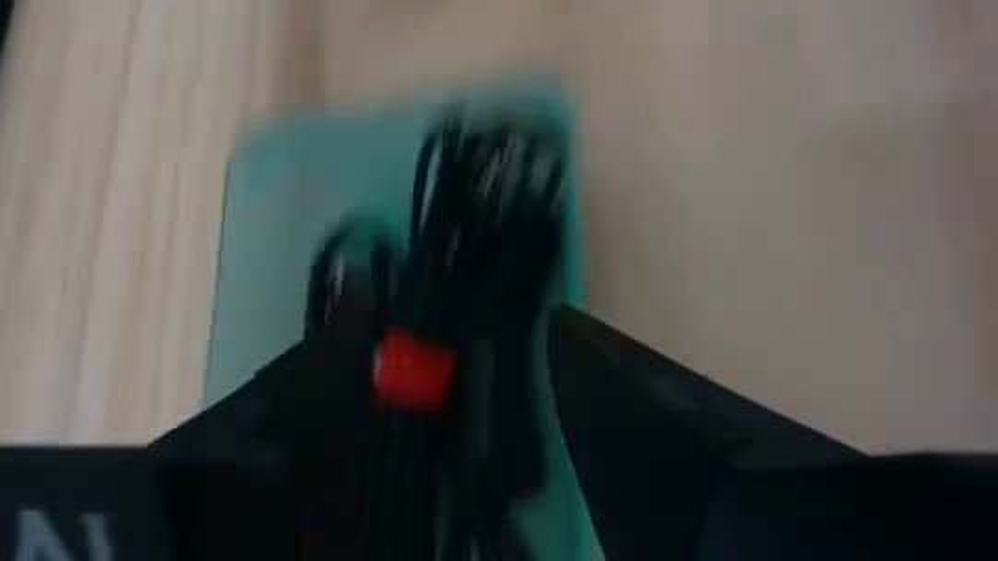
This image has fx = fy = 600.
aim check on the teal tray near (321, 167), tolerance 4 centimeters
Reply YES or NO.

NO

